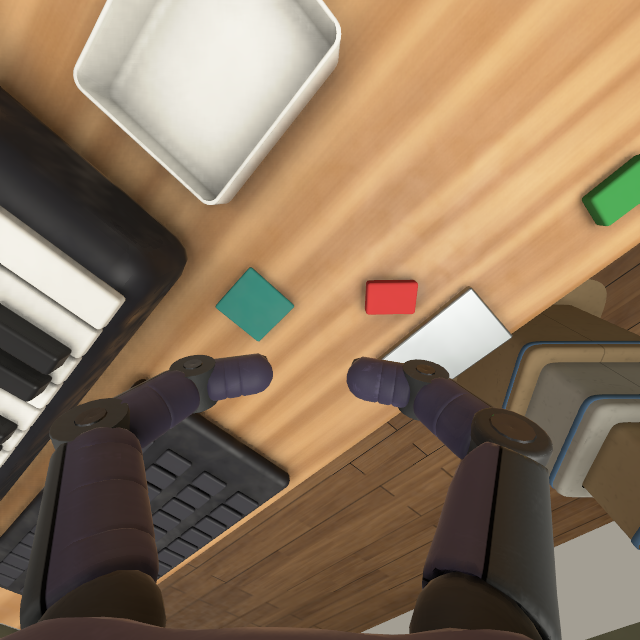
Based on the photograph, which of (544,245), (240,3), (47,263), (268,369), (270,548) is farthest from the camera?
(270,548)

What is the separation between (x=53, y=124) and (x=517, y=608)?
0.38 meters

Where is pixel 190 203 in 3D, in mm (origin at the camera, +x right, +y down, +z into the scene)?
(-119, -107, 264)

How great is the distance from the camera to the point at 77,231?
0.609ft

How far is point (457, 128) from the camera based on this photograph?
0.781 feet

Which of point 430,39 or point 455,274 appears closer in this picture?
point 430,39

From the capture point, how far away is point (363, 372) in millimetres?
111

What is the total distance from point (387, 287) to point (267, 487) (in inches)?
12.23

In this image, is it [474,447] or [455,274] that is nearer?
[474,447]

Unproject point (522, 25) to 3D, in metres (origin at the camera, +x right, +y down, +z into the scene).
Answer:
(0.150, -0.218, 0.212)

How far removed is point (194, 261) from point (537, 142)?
32.5 centimetres

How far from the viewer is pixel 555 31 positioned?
213 mm

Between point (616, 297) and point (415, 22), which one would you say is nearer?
point (415, 22)

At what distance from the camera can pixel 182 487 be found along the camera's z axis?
388mm

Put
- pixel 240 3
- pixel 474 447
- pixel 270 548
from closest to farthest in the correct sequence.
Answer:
pixel 474 447
pixel 240 3
pixel 270 548

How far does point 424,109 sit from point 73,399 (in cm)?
41.6

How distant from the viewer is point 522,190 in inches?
10.09

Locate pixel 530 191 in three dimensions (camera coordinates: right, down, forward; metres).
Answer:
(0.189, -0.115, 0.257)

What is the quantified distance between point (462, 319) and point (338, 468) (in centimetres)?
143.2

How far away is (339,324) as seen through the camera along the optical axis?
1.023ft

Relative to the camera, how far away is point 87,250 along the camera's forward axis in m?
0.19

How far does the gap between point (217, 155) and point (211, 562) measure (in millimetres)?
2438

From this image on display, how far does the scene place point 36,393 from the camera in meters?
0.21
